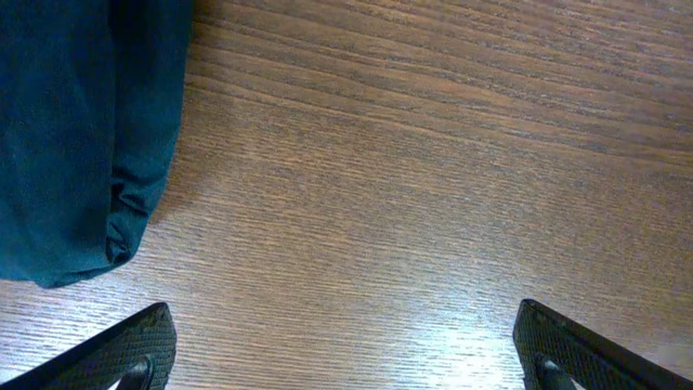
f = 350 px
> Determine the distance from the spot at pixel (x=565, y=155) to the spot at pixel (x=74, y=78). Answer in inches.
~7.5 in
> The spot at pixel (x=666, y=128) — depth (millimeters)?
~158 mm
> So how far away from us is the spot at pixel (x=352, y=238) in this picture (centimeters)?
~16.3 cm
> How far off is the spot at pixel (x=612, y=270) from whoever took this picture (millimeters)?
~172 mm
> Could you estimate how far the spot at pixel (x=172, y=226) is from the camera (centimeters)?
~15.8 cm
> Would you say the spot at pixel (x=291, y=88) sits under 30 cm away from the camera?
Yes
